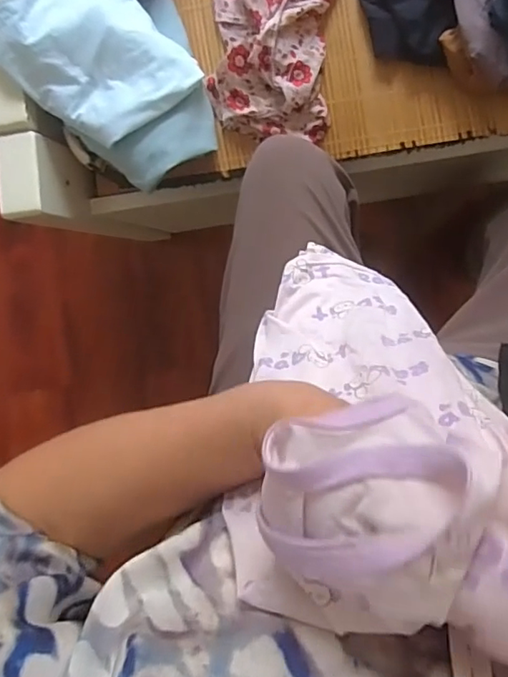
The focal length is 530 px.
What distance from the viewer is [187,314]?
1215mm

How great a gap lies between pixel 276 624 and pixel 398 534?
0.075m

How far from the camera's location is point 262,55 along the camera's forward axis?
57.9cm

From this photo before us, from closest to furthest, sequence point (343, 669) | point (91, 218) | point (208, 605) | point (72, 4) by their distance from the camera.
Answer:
point (343, 669) < point (208, 605) < point (72, 4) < point (91, 218)

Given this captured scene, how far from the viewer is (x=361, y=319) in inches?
18.26

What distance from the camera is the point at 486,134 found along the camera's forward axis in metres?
0.581

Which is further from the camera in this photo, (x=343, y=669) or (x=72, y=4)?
(x=72, y=4)

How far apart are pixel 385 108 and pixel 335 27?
0.393 feet

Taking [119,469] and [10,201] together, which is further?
[10,201]

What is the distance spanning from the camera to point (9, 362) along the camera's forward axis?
3.827 ft

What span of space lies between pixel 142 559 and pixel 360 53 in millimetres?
572

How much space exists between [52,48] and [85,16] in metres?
0.052

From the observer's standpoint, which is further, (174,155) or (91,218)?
(91,218)

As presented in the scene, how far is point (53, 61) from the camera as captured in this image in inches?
22.51

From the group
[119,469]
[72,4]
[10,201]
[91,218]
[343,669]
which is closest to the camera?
[343,669]

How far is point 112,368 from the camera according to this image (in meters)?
1.187

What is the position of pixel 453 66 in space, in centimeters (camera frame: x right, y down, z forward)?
(23.3, -31.8, 55.0)

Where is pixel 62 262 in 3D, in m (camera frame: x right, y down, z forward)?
(-0.368, -0.164, 1.074)

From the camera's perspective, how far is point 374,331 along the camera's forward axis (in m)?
0.450

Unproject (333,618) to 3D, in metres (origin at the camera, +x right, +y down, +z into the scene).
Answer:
(0.037, 0.116, 0.259)

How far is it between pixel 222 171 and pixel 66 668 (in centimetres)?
51.9

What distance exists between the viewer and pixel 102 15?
1.818 feet

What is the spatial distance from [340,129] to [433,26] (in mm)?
160
